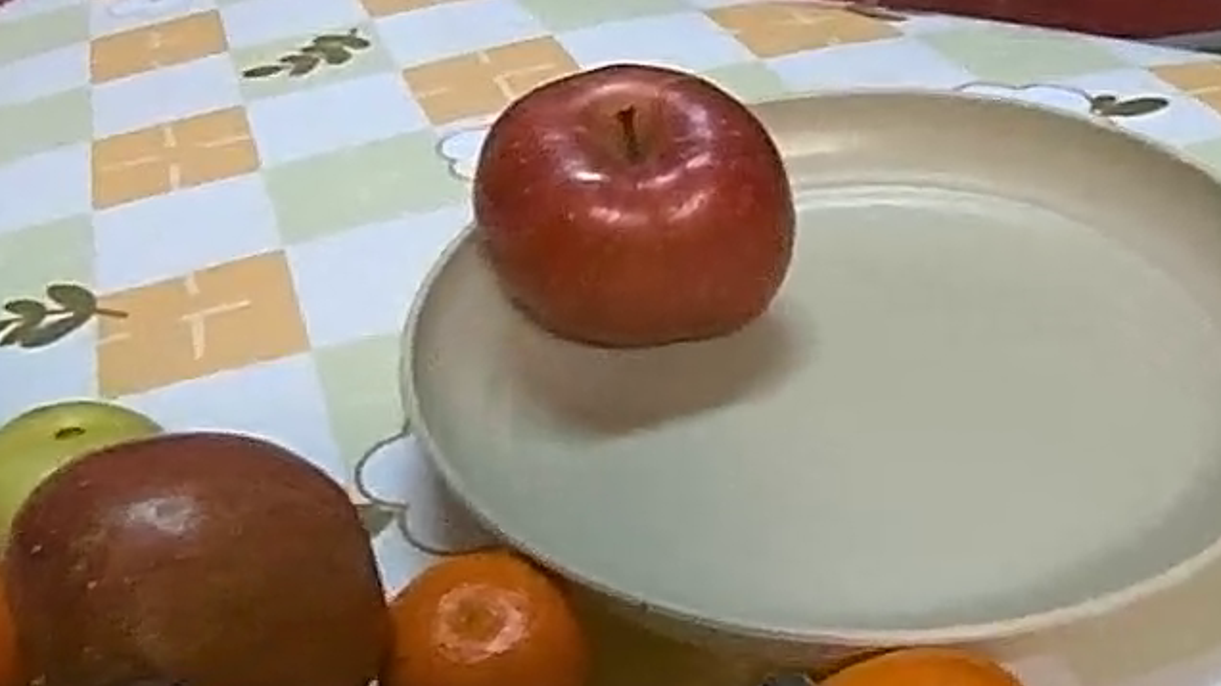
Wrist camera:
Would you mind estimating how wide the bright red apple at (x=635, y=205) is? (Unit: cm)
6.9
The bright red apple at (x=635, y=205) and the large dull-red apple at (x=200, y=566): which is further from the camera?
bright red apple
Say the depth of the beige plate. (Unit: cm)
29.4
